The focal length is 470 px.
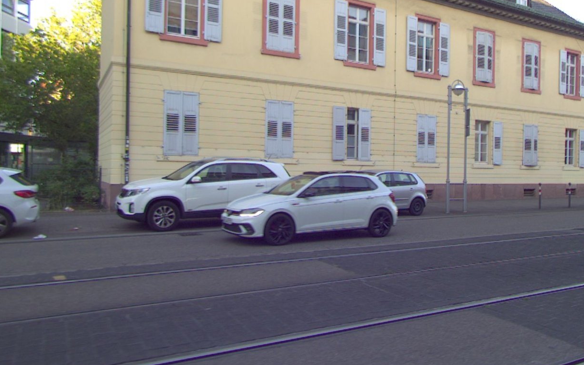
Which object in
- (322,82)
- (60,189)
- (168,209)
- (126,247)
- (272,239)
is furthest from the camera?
(322,82)

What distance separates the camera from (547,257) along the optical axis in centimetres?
703

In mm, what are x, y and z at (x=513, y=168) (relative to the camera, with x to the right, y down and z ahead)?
(11182, -679, 22938)

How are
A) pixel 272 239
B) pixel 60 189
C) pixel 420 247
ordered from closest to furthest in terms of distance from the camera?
pixel 420 247 → pixel 272 239 → pixel 60 189

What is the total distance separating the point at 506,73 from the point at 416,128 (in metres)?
6.49

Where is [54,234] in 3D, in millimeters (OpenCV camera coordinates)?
(-4988, 1051, 10470)

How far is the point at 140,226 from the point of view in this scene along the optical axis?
1185 centimetres

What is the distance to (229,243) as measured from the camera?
9447 mm

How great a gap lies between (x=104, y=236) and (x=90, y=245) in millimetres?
1350

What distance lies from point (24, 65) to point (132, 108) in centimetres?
1398

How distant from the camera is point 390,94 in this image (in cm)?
1939

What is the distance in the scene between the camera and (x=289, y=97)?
687 inches

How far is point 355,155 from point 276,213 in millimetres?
9778

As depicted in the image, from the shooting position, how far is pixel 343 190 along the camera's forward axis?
10.4m

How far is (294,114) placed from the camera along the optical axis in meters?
17.6

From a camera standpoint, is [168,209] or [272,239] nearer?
[272,239]

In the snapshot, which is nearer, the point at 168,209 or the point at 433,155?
the point at 168,209

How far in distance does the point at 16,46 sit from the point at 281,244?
25089 millimetres

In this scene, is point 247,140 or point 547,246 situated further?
point 247,140

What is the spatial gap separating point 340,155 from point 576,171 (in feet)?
51.2

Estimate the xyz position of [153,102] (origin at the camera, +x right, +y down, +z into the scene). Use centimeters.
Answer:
(-439, -247, 1541)

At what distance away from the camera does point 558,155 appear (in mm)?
24521

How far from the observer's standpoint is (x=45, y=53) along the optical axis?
24.9m
